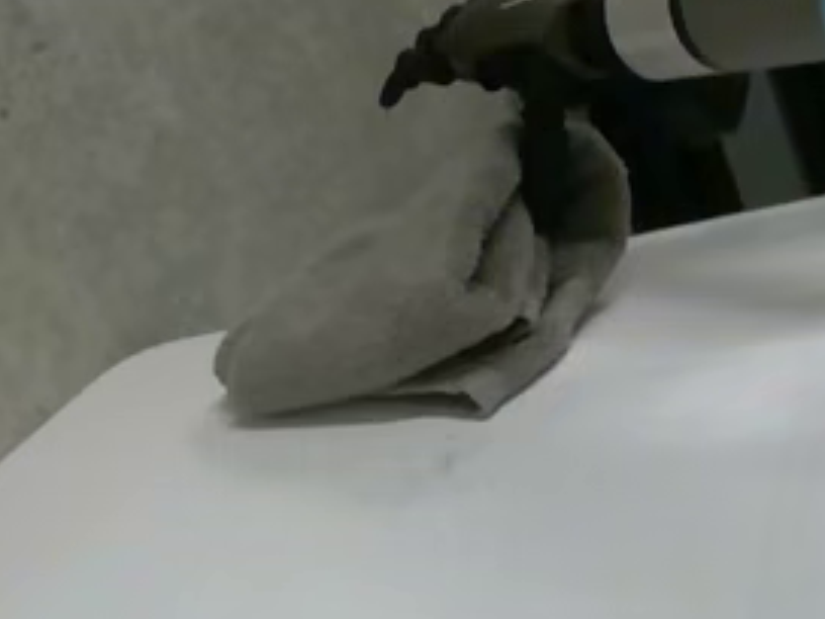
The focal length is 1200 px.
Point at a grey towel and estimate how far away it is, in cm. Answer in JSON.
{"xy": [441, 298], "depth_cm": 58.6}
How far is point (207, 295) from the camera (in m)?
1.044
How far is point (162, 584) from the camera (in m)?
0.547
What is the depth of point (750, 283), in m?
0.597
